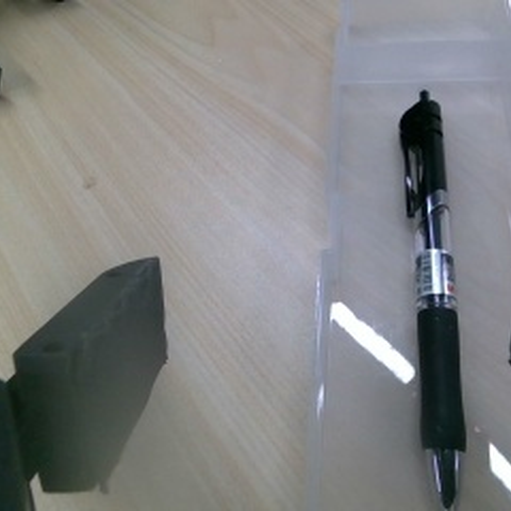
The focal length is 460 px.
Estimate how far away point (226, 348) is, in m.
0.149
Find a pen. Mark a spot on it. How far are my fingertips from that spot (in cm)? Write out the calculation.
Where the fingertips would meet: pixel (333, 282), depth ≈ 11.2 cm
Pen: pixel (443, 439), depth ≈ 11.8 cm
Ahead = object depth − fingertip depth = 11.8 − 11.2 = 0.6 cm
Right of the fingertips ≈ 2.9 cm
Down from the fingertips ≈ 4.1 cm
Distance = √(ahead² + right² + down²) = √(0.6² + 2.9² + 4.1²) = 5.1 cm
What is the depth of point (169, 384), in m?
0.145
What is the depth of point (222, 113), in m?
0.203
